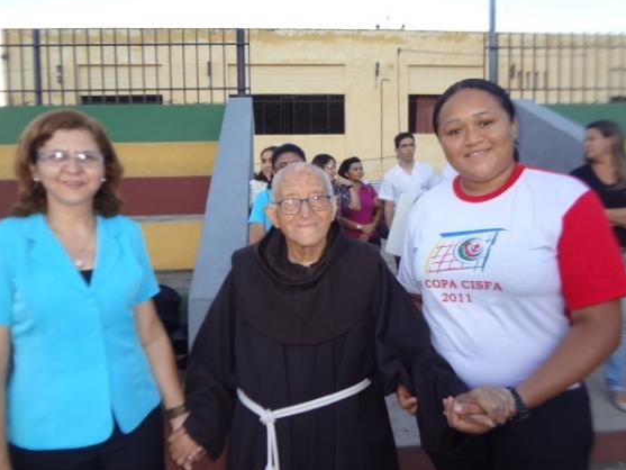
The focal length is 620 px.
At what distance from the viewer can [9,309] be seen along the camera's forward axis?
1964 mm

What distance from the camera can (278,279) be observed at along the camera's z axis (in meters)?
2.17

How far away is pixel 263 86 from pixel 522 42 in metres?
15.5

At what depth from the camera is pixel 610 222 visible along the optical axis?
12.7ft

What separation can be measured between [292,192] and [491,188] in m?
0.70

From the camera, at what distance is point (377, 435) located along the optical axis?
7.35 ft

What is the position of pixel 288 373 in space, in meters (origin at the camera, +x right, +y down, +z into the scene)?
(-0.09, 0.48, 2.15)

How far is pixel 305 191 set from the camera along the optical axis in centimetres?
227

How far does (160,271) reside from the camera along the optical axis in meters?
6.65

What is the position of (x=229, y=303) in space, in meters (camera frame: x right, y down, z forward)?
(-0.30, 0.25, 2.27)

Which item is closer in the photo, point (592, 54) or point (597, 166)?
point (597, 166)

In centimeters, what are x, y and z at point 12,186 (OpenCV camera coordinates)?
(-319, -52, 666)

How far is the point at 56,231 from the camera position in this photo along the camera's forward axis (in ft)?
7.08

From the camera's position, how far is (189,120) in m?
7.48

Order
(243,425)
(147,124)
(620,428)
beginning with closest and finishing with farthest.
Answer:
(243,425) → (620,428) → (147,124)

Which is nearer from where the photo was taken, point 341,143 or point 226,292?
point 226,292

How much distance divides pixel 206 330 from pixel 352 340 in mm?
543

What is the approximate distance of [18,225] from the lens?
2055 millimetres

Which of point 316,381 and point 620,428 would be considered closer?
point 316,381

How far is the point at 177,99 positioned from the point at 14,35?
5261mm

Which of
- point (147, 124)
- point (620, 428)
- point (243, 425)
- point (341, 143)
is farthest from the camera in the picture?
point (341, 143)

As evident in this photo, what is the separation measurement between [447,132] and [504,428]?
3.28 feet

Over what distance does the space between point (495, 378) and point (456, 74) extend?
23.7m
